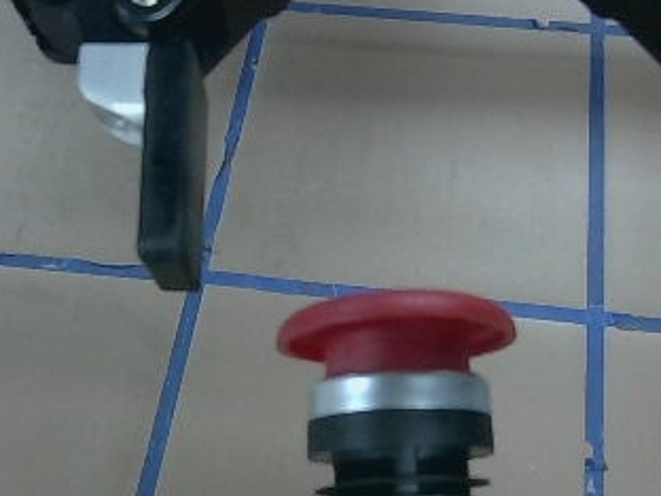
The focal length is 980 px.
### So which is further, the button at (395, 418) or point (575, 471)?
point (575, 471)

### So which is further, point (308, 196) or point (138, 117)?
point (308, 196)

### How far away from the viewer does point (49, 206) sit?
around 63.7 cm

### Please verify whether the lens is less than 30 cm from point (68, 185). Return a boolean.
false

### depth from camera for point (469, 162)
around 64.6 cm

